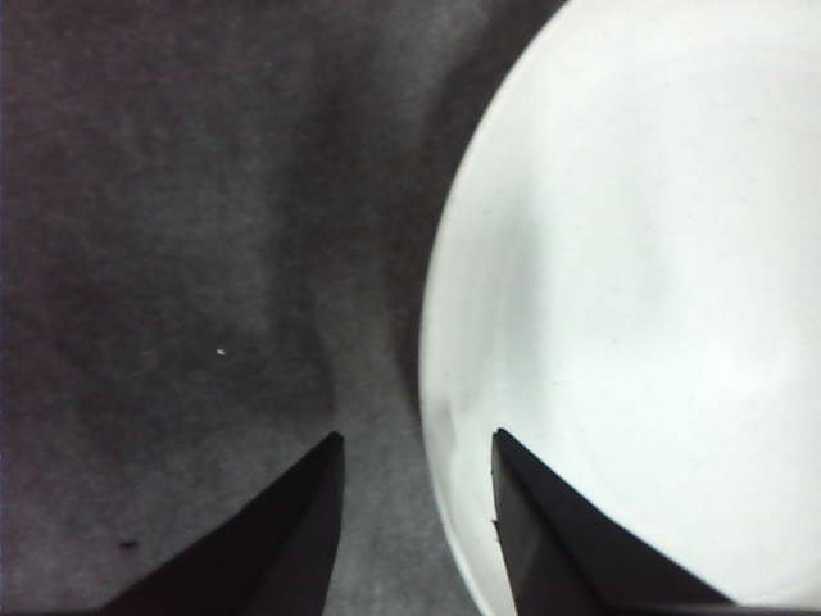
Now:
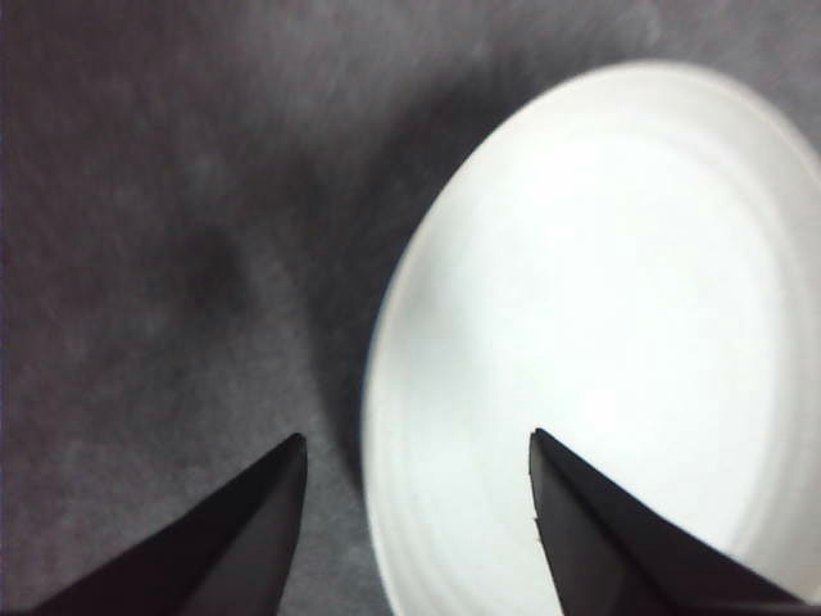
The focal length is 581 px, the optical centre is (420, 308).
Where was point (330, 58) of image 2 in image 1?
out of view
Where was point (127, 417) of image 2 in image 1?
out of view
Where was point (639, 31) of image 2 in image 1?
out of view
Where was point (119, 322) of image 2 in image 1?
out of view
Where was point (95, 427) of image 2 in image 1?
out of view
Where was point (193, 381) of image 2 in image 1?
out of view
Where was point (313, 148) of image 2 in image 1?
out of view
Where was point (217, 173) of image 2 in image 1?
out of view
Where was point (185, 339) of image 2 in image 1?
out of view
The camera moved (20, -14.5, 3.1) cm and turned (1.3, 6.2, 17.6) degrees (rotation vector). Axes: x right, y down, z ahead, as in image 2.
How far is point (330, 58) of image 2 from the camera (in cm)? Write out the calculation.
Same point in image 1: out of view, so can't triangulate
Estimated depth ≈ 17.7 cm
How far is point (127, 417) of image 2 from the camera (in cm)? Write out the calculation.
Same point in image 1: out of view, so can't triangulate
Estimated depth ≈ 15.7 cm
